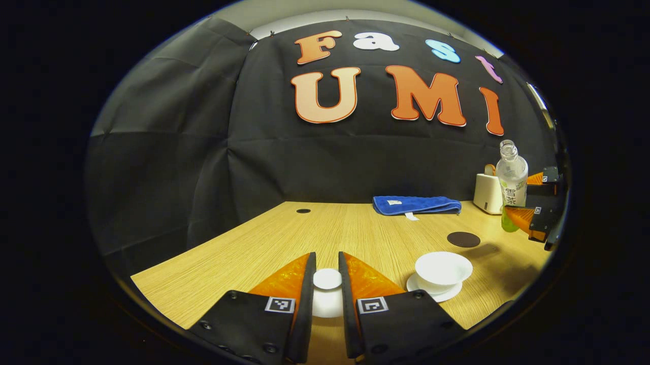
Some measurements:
> Is the folded blue towel or the spot at pixel column 300, row 132 the nearer one?
folded blue towel
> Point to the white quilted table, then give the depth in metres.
white quilted table not visible
> Find a wood-grain table. Give the pixel, then the depth in metres.
column 325, row 233, 0.433 meters
> Is the spot at pixel column 391, row 157 less than 0.31 meters away from where the picture was taken? True or false?
false
> Depth to the spot at pixel column 256, row 165, please. [metres] Just the number.
0.691
